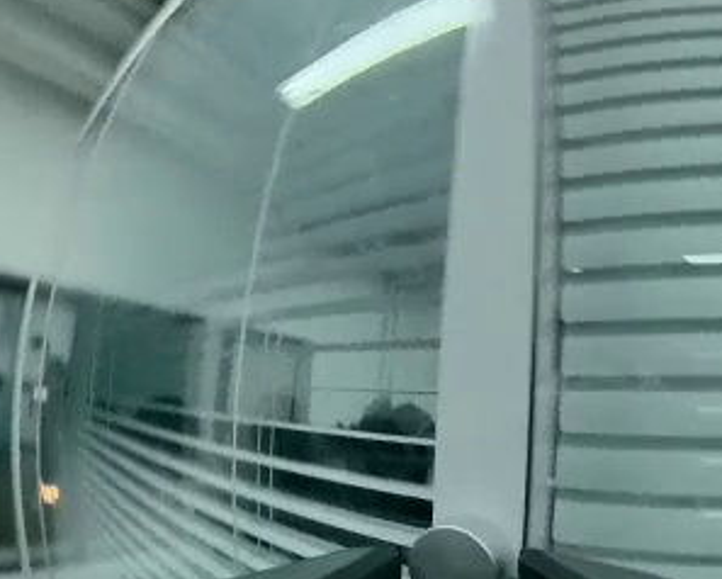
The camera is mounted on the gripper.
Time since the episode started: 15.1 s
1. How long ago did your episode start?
15.1 seconds ago
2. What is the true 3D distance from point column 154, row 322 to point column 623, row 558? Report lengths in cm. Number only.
43.8
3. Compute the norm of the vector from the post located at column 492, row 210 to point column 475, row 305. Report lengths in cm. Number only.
3.7
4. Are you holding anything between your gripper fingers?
No, I'm not holding anything between them.
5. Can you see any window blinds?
Yes, there are blinds.
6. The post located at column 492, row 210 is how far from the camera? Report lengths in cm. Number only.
13.5
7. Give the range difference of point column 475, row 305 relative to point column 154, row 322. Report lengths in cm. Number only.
-25.9
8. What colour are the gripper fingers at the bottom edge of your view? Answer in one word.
Black
